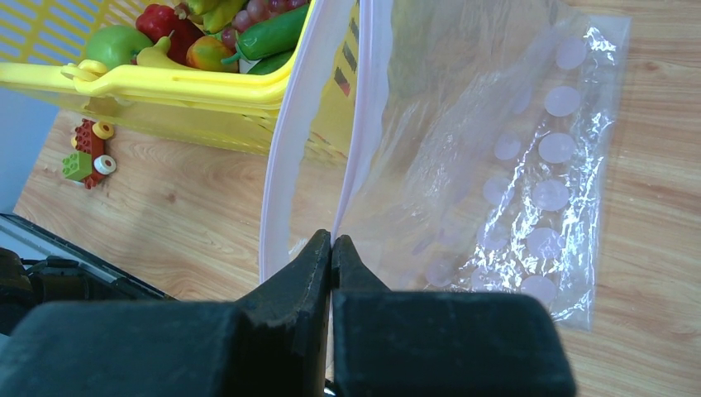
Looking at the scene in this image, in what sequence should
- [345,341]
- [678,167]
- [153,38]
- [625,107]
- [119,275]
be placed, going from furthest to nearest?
[119,275] > [153,38] > [625,107] > [678,167] > [345,341]

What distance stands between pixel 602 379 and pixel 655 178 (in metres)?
0.17

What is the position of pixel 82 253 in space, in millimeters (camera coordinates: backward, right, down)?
(-517, -390, 84)

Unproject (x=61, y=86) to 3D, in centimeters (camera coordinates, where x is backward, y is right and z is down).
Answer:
(-21.1, -17.1, -6.6)

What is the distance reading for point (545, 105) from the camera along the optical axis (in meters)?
0.32

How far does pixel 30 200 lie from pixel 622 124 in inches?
33.09

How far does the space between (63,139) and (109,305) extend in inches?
29.49

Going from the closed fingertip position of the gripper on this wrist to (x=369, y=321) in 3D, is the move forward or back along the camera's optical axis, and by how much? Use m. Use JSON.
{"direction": "back", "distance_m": 0.117}

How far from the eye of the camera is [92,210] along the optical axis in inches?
21.10

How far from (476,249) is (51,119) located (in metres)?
0.76

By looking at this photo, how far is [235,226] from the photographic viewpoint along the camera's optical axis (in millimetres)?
434

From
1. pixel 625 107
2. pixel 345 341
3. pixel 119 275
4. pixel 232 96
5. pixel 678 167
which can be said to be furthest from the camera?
pixel 119 275

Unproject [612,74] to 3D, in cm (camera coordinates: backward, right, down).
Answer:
(-32.4, 24.5, -11.2)

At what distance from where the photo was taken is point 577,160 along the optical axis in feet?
1.01

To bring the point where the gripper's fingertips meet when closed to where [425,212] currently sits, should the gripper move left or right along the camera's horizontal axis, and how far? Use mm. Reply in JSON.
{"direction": "right", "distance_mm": 77}

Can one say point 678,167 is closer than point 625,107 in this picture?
Yes

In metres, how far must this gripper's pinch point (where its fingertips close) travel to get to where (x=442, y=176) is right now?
0.20

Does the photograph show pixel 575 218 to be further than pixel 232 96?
Yes

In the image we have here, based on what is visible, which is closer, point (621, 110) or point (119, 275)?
point (621, 110)

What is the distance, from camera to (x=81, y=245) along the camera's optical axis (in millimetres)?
526

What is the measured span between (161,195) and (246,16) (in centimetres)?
28.0

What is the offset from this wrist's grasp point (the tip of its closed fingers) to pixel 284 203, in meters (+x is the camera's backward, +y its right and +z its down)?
(0.009, -0.019, -0.015)

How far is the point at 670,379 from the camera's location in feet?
0.86

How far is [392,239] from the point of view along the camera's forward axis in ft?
1.04

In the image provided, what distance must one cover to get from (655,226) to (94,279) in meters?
0.63

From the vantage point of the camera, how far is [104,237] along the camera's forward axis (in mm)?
512

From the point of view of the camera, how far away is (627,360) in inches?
10.73
